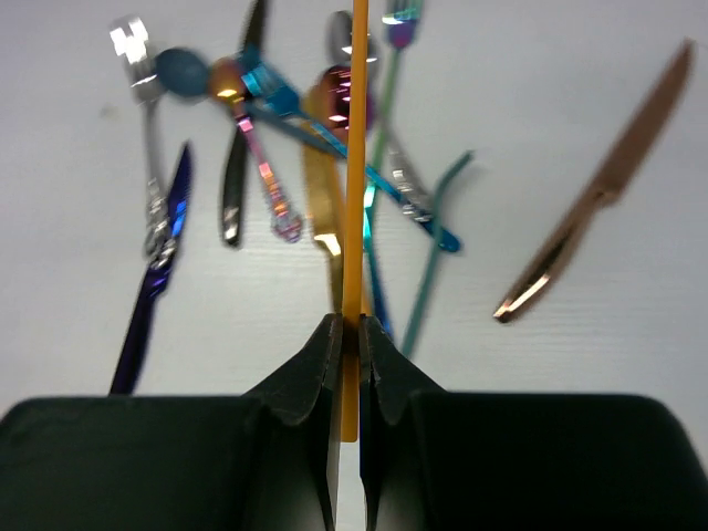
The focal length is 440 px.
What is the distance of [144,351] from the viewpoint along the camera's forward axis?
0.310 meters

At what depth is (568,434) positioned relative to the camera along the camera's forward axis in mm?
31

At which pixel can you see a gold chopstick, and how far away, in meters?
[356, 166], 0.140 meters

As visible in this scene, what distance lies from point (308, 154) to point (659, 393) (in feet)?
0.860

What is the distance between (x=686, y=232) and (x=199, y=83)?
13.51 inches

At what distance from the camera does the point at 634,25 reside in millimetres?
280

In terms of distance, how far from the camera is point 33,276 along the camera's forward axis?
341 millimetres

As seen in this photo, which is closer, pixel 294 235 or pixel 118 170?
pixel 294 235

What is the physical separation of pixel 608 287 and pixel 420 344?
0.117 metres

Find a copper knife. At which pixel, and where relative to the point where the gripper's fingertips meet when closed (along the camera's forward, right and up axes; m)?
(597, 199), offset (0.115, 0.151, 0.060)

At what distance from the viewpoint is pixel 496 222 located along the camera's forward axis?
277 millimetres

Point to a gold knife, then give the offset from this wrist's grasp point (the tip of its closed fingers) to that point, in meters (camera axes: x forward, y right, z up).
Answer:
(321, 210), offset (0.150, -0.020, 0.057)

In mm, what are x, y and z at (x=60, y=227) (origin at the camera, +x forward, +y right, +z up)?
(344, -231, 29)

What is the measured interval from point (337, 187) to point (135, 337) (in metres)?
0.180

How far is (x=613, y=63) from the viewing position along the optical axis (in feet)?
0.915

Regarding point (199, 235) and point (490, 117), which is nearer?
point (490, 117)

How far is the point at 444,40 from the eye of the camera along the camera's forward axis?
30.5cm

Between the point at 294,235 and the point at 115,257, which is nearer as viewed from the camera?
the point at 294,235

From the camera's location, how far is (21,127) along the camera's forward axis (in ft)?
1.210

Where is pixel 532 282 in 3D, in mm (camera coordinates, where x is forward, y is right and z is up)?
(264, 111, -11)
